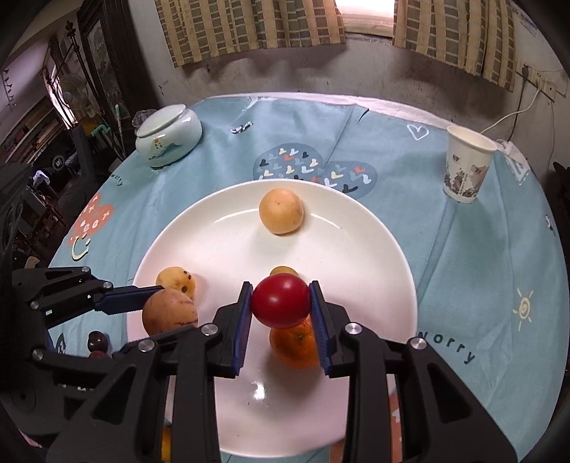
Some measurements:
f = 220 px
what depth is point (120, 148) at
Answer:
132 centimetres
Report the point-to-point distance between point (198, 300) and point (205, 101).
Answer:
57 centimetres
What's the camera depth reading for point (198, 300)?
Answer:
19 centimetres
is point (428, 168) closer than 50 centimetres to the camera
Answer:
yes
How far into the scene is point (333, 221), counting from the camera?
Answer:
21 centimetres
Camera distance of point (383, 254)?
Answer:
17 centimetres
Distance of point (205, 101) from the lens?
Answer:
52 centimetres
